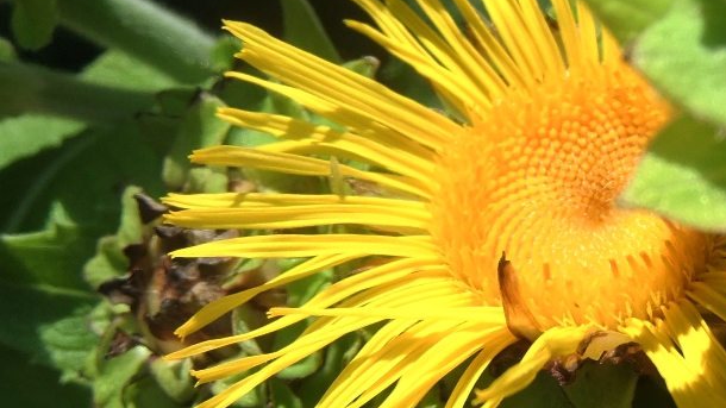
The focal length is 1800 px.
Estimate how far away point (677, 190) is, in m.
0.144
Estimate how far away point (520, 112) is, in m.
0.207
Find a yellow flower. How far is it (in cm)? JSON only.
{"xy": [488, 224], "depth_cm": 19.9}
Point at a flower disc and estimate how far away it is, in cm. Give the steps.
Location: (564, 202)
Edge pixels: (500, 102), (643, 317)
Apparent span = √((643 - 500)² + (317 - 102)²) = 258 px
True span ≈ 2.9 cm
Distance from the camera = focal length × true span / apparent span = 1800 × 2.9 / 258 = 20.2 cm
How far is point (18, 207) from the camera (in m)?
0.259
